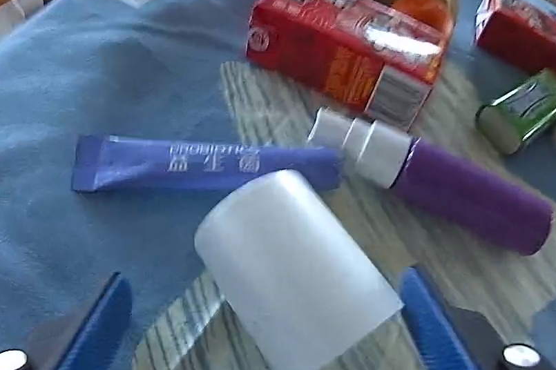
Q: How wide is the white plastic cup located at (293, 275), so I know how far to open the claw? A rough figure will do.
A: about 49mm
